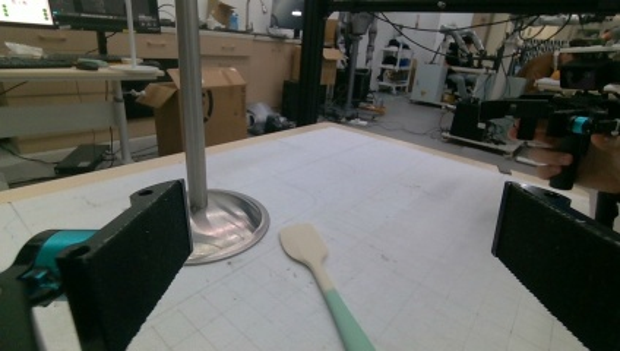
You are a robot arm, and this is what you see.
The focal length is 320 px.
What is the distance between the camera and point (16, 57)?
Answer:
53.4 inches
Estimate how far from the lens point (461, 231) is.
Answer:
14.6 inches
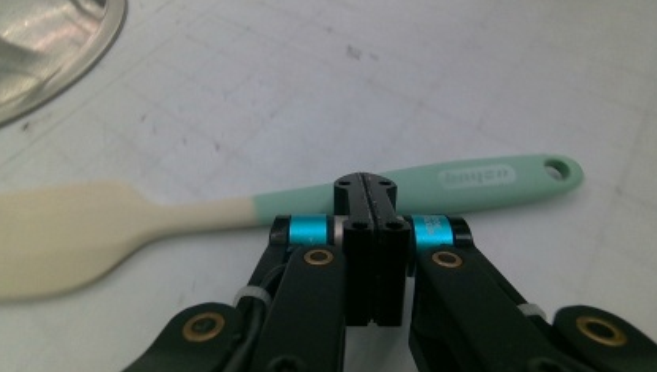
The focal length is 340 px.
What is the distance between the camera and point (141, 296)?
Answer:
4.2 inches
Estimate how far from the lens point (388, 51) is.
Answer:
6.1 inches
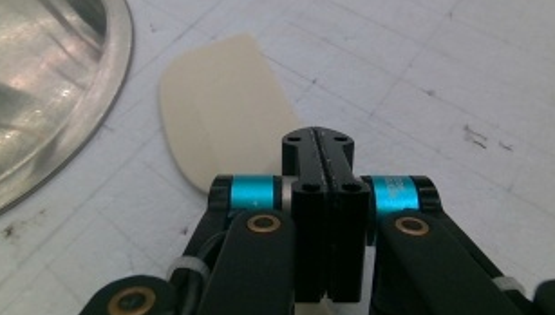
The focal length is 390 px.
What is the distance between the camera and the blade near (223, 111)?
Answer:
5.3 inches
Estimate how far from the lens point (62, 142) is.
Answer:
5.1 inches
